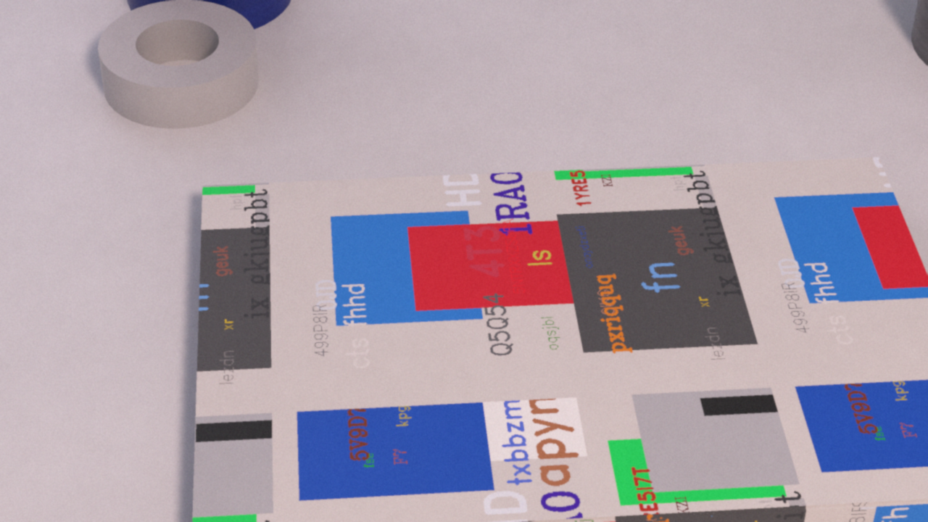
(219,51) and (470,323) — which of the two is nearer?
(470,323)

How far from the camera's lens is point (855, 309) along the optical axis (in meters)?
0.629

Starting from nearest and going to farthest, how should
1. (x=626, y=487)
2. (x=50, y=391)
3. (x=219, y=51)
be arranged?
1. (x=626, y=487)
2. (x=50, y=391)
3. (x=219, y=51)

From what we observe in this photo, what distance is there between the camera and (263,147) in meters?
0.719

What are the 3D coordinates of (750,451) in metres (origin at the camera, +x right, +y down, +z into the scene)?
(0.087, 0.058, 0.579)

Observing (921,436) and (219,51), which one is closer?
(921,436)

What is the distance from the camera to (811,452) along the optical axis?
22.80 inches

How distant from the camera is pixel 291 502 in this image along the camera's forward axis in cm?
56.1

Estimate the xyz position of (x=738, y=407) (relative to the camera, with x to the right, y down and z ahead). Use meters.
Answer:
(0.085, 0.045, 0.594)

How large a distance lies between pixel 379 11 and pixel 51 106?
14.2cm

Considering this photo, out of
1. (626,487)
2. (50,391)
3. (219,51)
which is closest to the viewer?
(626,487)

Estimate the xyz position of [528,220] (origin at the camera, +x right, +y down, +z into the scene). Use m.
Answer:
(0.022, -0.014, 0.663)

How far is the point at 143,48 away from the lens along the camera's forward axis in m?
0.747

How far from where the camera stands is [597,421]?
23.16 inches

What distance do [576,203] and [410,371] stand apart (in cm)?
10.3

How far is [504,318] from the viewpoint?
2.046 feet

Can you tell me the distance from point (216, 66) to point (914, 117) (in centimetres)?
26.9

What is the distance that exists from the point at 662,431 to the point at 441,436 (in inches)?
2.65

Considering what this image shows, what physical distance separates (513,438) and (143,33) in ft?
0.843

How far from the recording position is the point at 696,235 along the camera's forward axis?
0.657m

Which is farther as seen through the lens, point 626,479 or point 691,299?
point 691,299

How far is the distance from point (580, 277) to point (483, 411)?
0.072m

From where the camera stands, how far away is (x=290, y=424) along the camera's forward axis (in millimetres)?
585
